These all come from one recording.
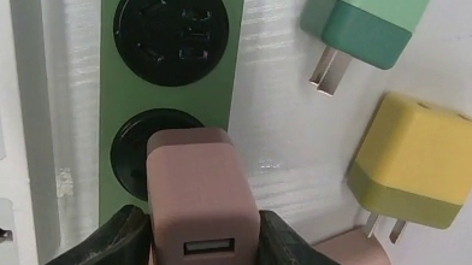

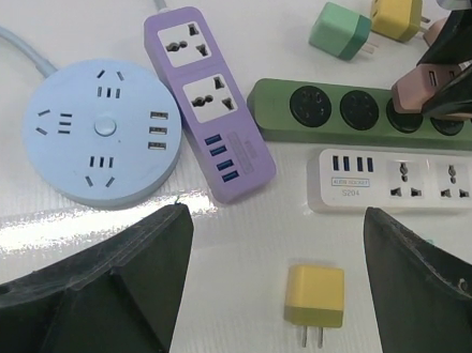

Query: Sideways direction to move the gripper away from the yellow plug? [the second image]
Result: left
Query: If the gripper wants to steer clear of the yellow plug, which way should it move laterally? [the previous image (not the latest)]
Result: left
